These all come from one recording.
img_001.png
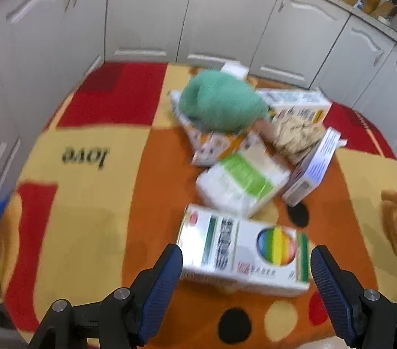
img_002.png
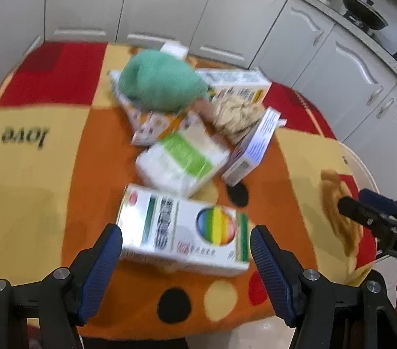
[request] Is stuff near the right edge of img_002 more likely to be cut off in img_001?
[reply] yes
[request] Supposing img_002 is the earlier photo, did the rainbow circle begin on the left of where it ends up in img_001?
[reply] yes
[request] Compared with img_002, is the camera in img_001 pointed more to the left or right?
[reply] left
